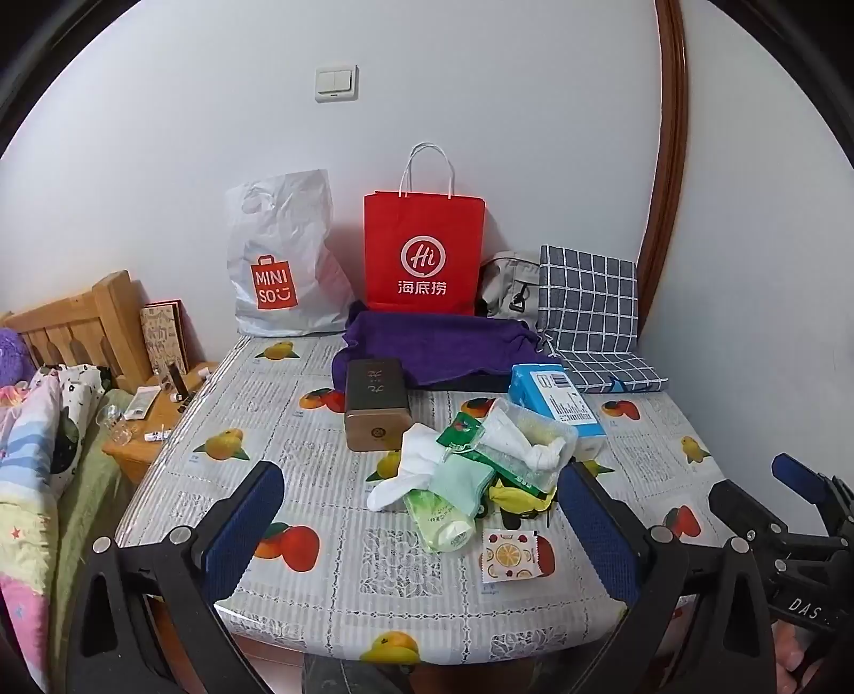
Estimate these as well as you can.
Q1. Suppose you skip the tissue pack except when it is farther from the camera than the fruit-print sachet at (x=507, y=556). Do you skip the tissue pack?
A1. no

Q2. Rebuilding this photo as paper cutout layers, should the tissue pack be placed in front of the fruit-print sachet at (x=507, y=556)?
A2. no

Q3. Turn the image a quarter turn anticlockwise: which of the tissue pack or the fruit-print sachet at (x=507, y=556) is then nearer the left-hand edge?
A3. the tissue pack

